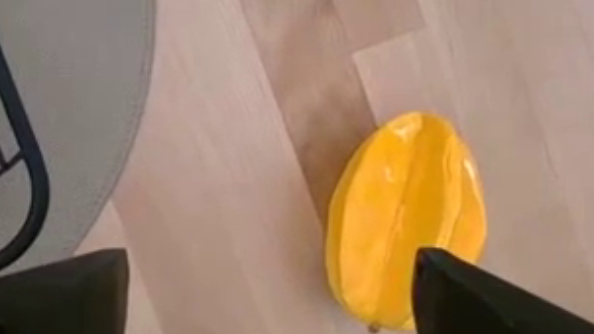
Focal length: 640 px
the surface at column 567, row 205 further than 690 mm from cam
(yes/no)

No

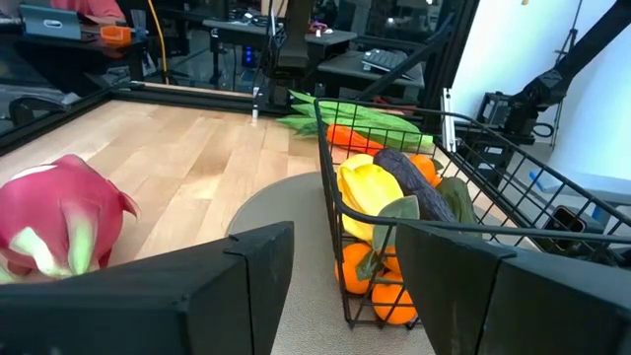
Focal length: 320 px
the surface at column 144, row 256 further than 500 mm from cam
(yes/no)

No

